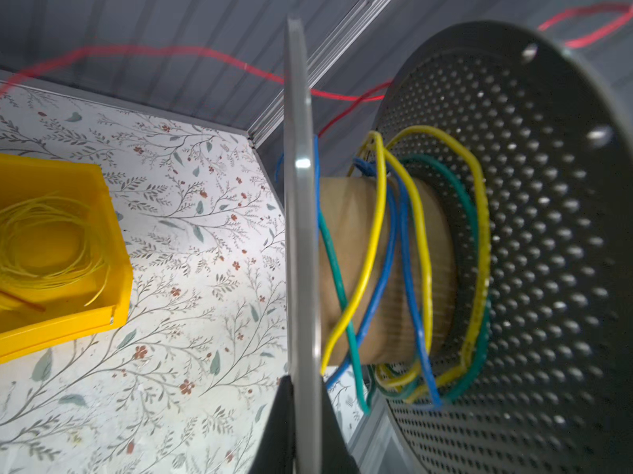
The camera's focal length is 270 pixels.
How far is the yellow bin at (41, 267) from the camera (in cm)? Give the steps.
True span ≈ 18.2 cm
Edges: (26, 157), (53, 345)
Apparent span = √((53 - 26)² + (345 - 157)²) = 190 px
Distance = focal length × true span / apparent span = 270 × 18.2 / 190 = 25.9 cm
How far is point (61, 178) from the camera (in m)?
0.303
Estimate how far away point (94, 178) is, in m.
0.318
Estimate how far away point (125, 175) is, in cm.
43.1
